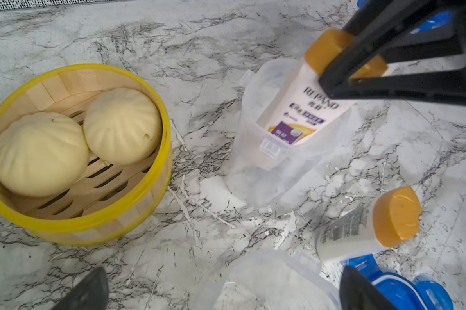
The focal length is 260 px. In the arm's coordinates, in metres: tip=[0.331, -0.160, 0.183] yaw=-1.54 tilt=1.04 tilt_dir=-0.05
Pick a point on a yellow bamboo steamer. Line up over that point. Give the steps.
Yellow bamboo steamer: at (120, 205)
Spot straight below the gripper: (193, 295)
Offset right in the picture: about -0.065 m
Offset up in the picture: about 0.057 m
Picture right, in the arm's axes = (cos(yaw), sin(yaw)) = (cos(-1.54), sin(-1.54)) = (0.031, -1.000)
Picture up, in the arm's axes = (-sin(yaw), cos(yaw)) = (1.000, 0.031)
Move = offset right * picture right + offset up * picture up = -0.065 * (0.031, -1.000) + 0.057 * (1.000, 0.031) = (0.055, 0.067) m
New position = tip + move = (0.331, -0.160) + (0.055, 0.067) = (0.386, -0.093) m
Length of the move = sqrt(0.055^2 + 0.067^2) = 0.087 m
Lined up before the move (within 0.02 m)? 0.087 >= 0.02, so no
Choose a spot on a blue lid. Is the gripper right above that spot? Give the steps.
Blue lid: at (422, 300)
Spot straight below the gripper: (193, 295)
Offset right in the picture: about 0.221 m
Offset up in the picture: about -0.004 m
Picture right, in the arm's axes = (cos(yaw), sin(yaw)) = (cos(-1.54), sin(-1.54)) = (0.031, -1.000)
Picture up, in the arm's axes = (-sin(yaw), cos(yaw)) = (1.000, 0.031)
Move = offset right * picture right + offset up * picture up = 0.221 * (0.031, -1.000) + (-0.004) * (1.000, 0.031) = (0.003, -0.221) m
New position = tip + move = (0.331, -0.160) + (0.003, -0.221) = (0.334, -0.381) m
Length of the move = sqrt(0.003^2 + (-0.221)^2) = 0.221 m
Lined up (within 0.02 m)? 0.221 >= 0.02, so no
